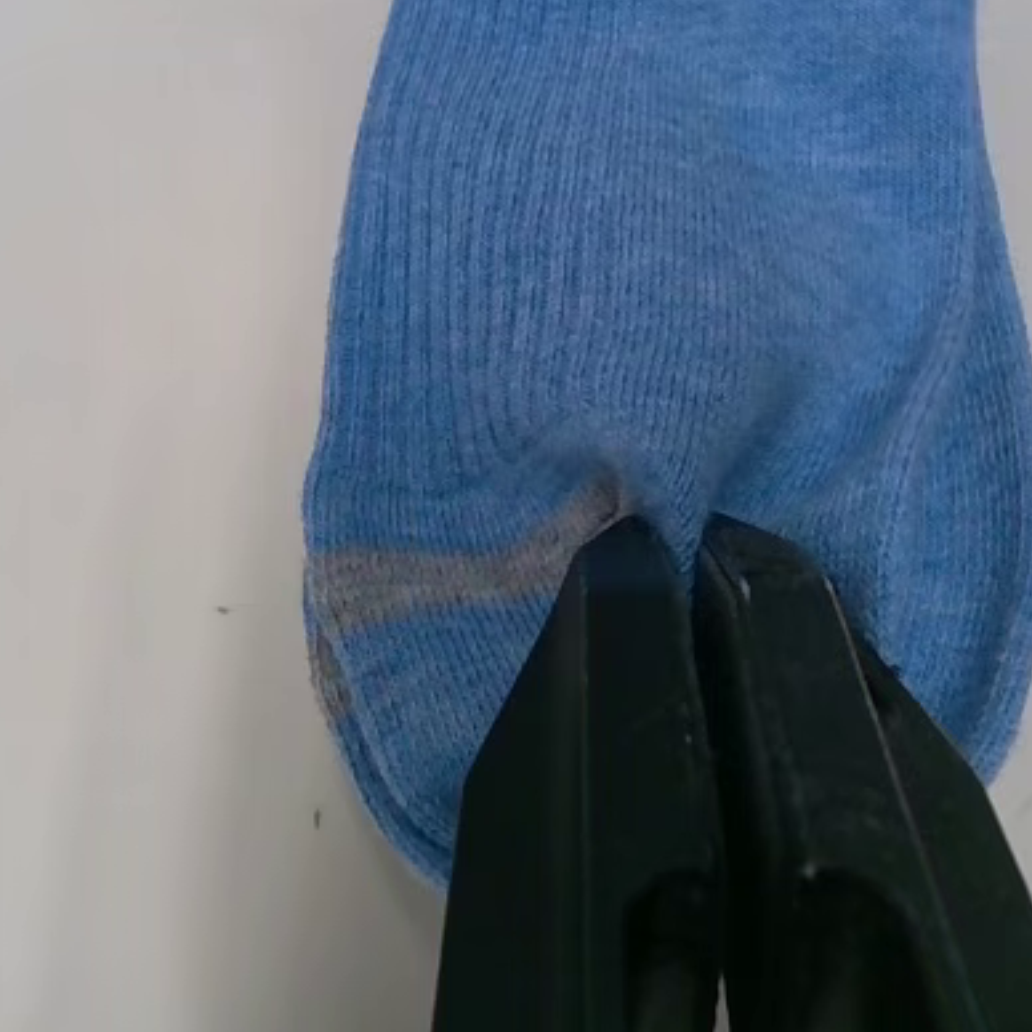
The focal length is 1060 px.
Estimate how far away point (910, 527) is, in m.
0.102
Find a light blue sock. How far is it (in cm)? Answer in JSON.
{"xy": [671, 261], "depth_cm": 11.1}
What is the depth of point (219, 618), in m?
0.130
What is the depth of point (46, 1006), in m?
0.116
